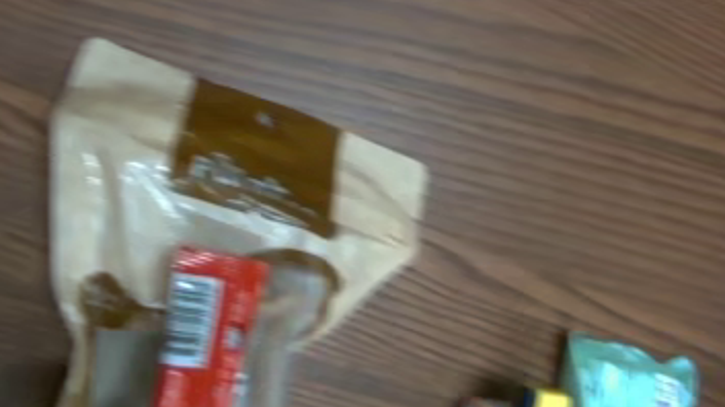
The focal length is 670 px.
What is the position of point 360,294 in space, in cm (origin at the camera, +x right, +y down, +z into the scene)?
(-0.1, 4.0, 29.3)

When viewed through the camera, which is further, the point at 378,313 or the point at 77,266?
the point at 378,313

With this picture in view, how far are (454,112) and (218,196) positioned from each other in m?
0.128

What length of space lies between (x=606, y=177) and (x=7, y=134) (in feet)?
0.920

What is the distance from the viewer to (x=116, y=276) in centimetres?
25.0

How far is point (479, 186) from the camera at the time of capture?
325 millimetres

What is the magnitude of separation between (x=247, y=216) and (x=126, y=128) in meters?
0.055

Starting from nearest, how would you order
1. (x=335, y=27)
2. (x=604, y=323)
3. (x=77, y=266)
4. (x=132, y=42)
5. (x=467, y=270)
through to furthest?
(x=77, y=266)
(x=132, y=42)
(x=335, y=27)
(x=467, y=270)
(x=604, y=323)

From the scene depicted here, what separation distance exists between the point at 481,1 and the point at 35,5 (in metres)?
0.197

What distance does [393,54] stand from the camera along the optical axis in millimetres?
311

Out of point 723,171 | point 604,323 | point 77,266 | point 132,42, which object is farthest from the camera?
point 723,171

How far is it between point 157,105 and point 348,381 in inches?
5.78

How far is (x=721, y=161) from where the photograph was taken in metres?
0.374

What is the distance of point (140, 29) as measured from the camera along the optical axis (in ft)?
0.898

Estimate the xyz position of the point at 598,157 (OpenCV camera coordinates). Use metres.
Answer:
(0.120, -0.023, 0.347)

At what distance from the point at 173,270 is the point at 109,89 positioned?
77mm

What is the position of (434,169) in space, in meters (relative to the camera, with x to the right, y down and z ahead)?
(0.033, -0.015, 0.317)

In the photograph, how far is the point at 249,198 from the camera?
0.253 metres

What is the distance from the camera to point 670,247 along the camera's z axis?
0.362 meters

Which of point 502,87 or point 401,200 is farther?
point 502,87

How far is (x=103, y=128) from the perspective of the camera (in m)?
0.241

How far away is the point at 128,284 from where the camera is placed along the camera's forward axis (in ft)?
0.816

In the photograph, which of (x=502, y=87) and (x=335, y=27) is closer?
(x=335, y=27)
